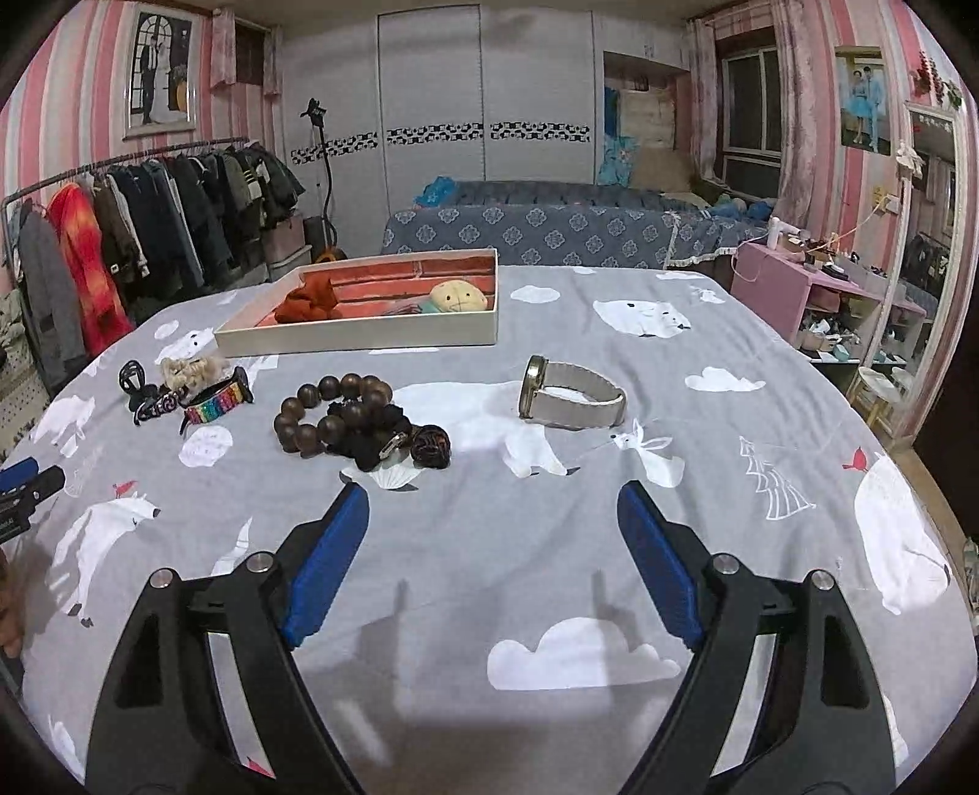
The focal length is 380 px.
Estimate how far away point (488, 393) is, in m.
0.292
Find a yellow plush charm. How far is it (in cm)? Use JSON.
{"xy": [450, 296], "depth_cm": 36.5}
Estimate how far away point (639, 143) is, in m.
2.836
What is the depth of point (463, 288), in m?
0.376
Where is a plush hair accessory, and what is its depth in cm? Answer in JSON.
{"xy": [311, 302], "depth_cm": 38.2}
